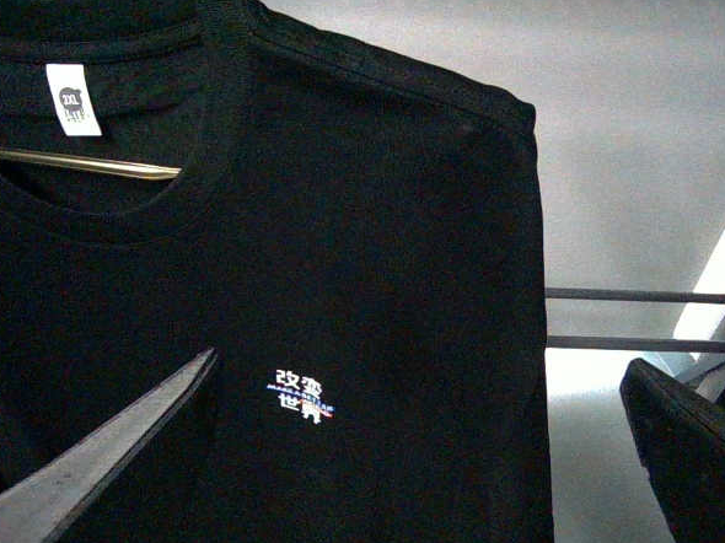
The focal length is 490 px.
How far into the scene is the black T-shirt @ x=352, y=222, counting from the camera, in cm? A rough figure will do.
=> 24cm
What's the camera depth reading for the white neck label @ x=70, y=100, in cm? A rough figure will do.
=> 23cm
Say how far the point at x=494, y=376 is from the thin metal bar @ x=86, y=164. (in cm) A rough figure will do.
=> 23cm
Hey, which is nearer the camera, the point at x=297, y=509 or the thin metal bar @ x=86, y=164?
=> the thin metal bar @ x=86, y=164
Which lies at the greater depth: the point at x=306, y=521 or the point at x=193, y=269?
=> the point at x=306, y=521
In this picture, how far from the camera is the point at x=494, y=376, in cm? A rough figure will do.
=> 26cm
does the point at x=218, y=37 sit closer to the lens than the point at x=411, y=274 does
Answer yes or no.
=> yes
